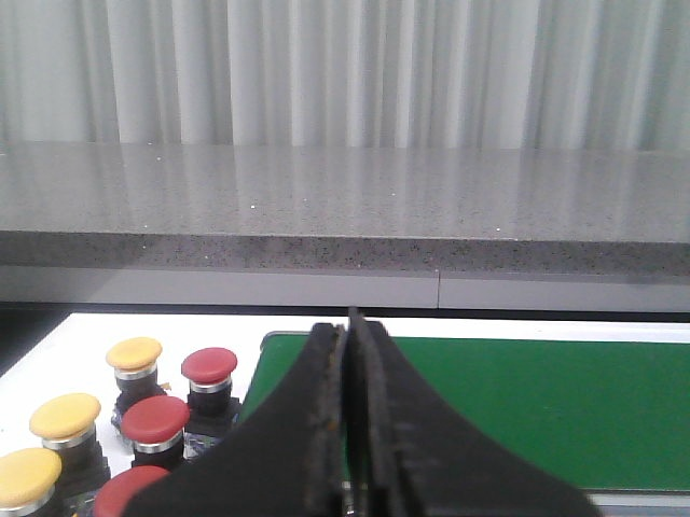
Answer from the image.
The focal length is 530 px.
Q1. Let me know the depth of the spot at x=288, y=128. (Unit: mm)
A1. About 1035 mm.

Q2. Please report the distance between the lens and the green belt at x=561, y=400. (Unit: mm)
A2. About 341 mm.

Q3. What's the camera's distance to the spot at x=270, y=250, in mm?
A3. About 574 mm.

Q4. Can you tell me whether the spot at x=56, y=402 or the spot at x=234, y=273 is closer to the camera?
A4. The spot at x=56, y=402.

